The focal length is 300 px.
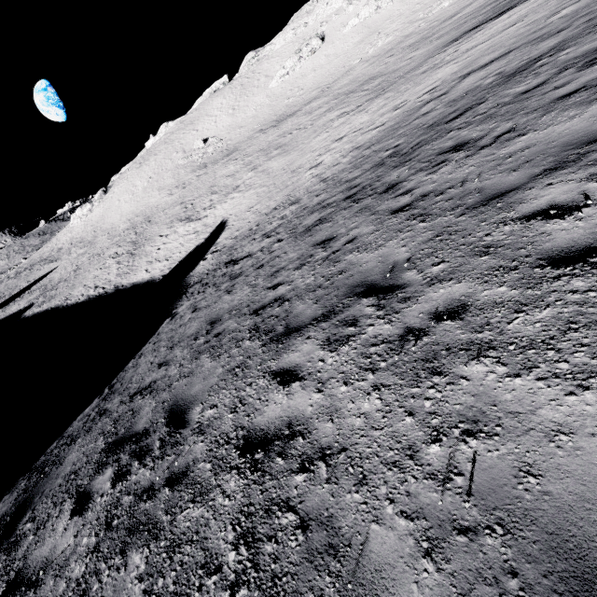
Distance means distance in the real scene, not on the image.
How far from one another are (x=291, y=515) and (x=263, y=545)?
33 cm

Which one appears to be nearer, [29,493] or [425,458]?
[425,458]

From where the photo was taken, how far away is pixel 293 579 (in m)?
2.29

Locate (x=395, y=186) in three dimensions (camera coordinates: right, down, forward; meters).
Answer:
(2.77, -3.23, 8.57)

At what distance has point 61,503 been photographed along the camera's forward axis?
17.5ft

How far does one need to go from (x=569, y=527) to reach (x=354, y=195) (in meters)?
10.0

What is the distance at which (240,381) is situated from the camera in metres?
5.02

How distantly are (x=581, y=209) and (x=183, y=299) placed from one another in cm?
1711

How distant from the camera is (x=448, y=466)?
231 cm

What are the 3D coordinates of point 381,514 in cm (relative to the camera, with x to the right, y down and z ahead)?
(64, 167, 231)

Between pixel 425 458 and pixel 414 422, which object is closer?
pixel 425 458

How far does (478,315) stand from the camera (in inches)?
127

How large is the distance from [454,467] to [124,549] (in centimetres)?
385

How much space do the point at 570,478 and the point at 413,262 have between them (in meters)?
3.35

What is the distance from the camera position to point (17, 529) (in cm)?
552

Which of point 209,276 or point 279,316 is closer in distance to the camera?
point 279,316

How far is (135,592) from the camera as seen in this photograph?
2.97m

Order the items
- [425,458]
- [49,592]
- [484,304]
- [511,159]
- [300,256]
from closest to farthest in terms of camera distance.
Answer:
[425,458] < [484,304] < [49,592] < [511,159] < [300,256]

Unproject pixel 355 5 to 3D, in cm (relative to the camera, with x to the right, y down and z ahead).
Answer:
(1029, -5264, 5356)

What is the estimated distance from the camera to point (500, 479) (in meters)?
2.06

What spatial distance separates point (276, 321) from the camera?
20.4ft

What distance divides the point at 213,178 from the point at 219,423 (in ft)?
147

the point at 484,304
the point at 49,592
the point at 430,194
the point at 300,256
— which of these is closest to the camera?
the point at 484,304
